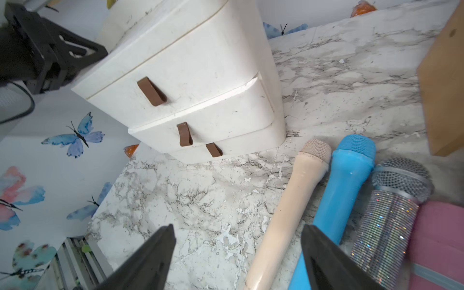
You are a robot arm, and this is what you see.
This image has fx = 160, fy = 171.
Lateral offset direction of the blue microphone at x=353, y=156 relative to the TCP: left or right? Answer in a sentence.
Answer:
In this image, the blue microphone at x=353, y=156 sits on the gripper's right.
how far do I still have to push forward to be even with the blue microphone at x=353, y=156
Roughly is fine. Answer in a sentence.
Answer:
Projected onto the approach axis, the distance from the fingertips to the blue microphone at x=353, y=156 comes to 0.12 m.
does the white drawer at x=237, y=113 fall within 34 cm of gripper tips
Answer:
Yes
